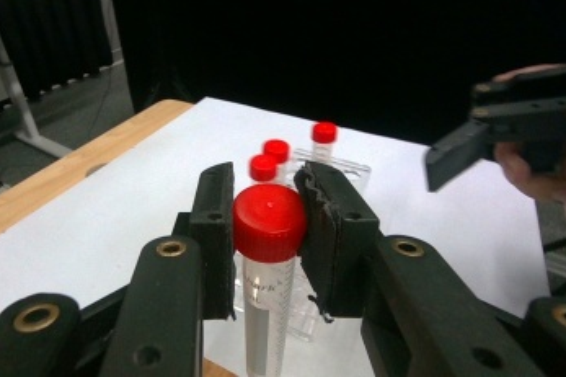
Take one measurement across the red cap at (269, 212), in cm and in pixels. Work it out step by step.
Real size: about 2.0 cm
Edge pixels: (269, 185), (269, 261)
Apparent size = 261 - 185 = 76 px
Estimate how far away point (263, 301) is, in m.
0.10
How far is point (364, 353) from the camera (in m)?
0.27
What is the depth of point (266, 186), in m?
0.09
